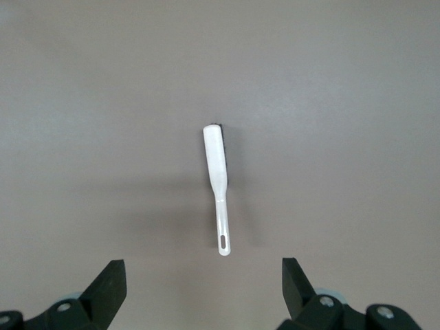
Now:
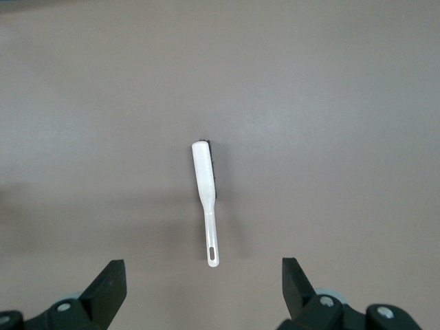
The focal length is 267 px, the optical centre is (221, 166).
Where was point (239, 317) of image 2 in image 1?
[250, 306]
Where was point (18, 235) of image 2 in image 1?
[26, 219]
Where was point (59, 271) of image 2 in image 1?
[68, 256]
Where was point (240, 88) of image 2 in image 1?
[255, 68]
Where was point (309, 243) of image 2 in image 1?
[324, 233]
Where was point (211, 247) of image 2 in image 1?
[222, 236]
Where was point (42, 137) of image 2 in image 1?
[49, 120]
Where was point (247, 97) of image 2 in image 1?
[263, 79]
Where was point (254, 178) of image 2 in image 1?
[268, 164]
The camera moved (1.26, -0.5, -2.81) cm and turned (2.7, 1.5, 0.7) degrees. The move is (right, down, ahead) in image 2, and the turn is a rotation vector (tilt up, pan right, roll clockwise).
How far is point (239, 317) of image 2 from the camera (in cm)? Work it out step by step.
Match in image 1: (250, 306)
Lens distortion: small
Corrected for the turn = (250, 306) rotated by (-2.7, -1.5, -0.7) degrees = (245, 322)
Parallax in x = 245 - 239 = 6 px, too small to triangulate
Estimated depth ≈ 66.2 cm
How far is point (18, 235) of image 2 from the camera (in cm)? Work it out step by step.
Match in image 1: (26, 219)
Lens distortion: small
Corrected for the turn = (26, 219) rotated by (-2.7, -1.5, -0.7) degrees = (14, 236)
Parallax in x = 14 - 18 = -4 px, too small to triangulate
Estimated depth ≈ 67.9 cm
